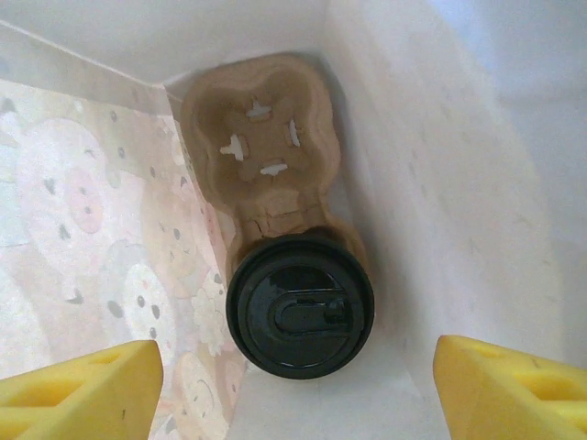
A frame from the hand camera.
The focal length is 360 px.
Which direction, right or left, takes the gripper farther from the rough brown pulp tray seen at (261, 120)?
right
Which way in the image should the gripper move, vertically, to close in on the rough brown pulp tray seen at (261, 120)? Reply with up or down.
up
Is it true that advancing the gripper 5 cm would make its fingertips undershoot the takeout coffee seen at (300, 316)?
yes
